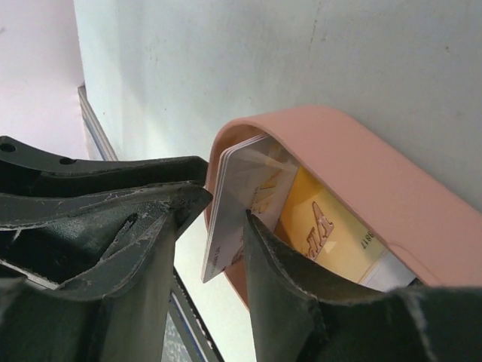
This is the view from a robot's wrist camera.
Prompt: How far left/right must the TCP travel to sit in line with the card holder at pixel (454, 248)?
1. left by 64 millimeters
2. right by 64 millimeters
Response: 2

